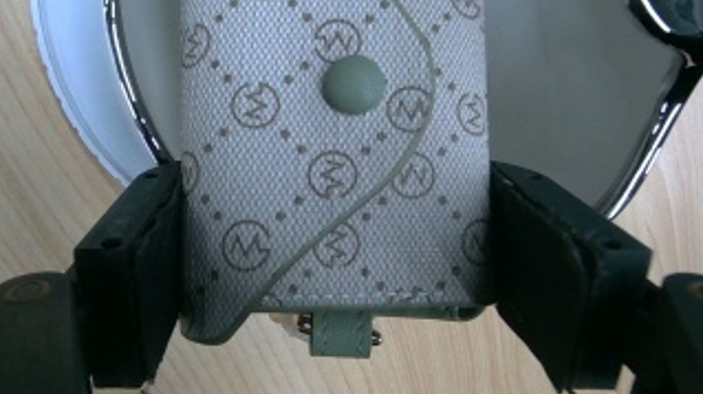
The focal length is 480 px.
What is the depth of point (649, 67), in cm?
10.0
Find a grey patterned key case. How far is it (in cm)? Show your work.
Pixel: (331, 106)
Endpoints: (184, 121), (485, 121)
Size in the image = 485 - 184 = 301 px
Actual size ≈ 5.4 cm
Distance = focal length · actual size / size in the image = 480 · 5.4 / 301 = 8.6 cm
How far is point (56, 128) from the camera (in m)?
0.156
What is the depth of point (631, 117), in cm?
10.6
